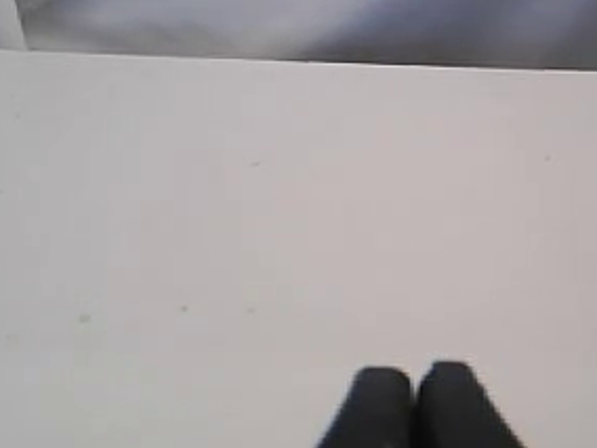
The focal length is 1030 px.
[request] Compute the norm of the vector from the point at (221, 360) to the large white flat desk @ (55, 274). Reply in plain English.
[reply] The estimated distance from the large white flat desk @ (55, 274) to the point at (221, 360) is 10.5 cm.
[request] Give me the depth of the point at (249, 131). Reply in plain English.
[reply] Seen from the camera, the point at (249, 131) lies at a depth of 61.2 cm.
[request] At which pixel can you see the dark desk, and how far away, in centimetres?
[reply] I can't answer that: there isn't a dark desk in the photo.
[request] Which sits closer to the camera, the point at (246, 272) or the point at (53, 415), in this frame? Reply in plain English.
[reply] Depth-wise, of the point at (246, 272) and the point at (53, 415), the nearer is the point at (53, 415).
